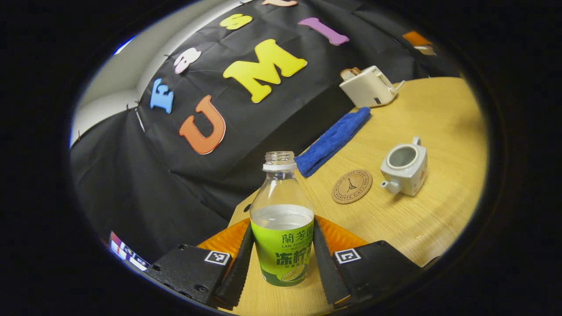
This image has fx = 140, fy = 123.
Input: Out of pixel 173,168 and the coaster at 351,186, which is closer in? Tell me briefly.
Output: Closer: the coaster at 351,186
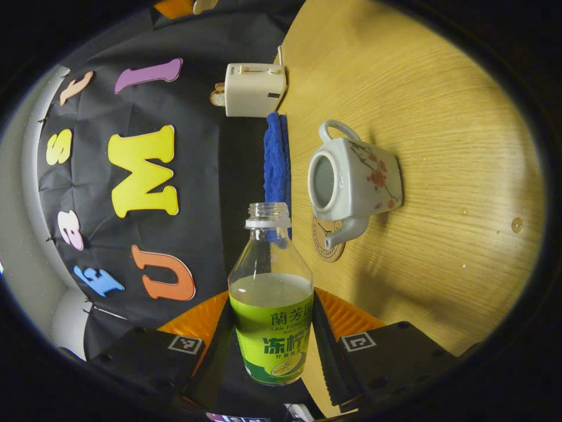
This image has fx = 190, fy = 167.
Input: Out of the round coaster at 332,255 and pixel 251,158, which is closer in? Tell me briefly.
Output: Closer: the round coaster at 332,255
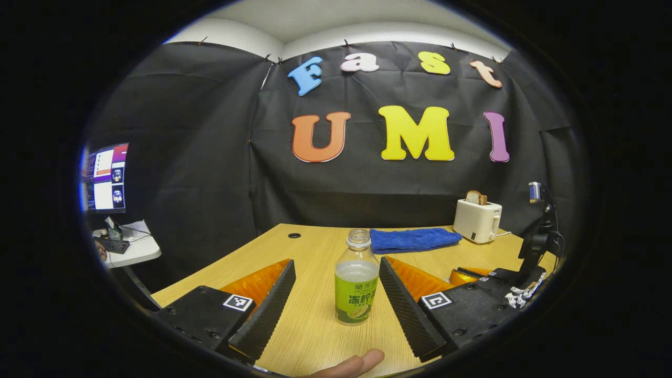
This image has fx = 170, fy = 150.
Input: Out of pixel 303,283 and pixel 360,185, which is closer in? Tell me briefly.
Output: Closer: pixel 303,283
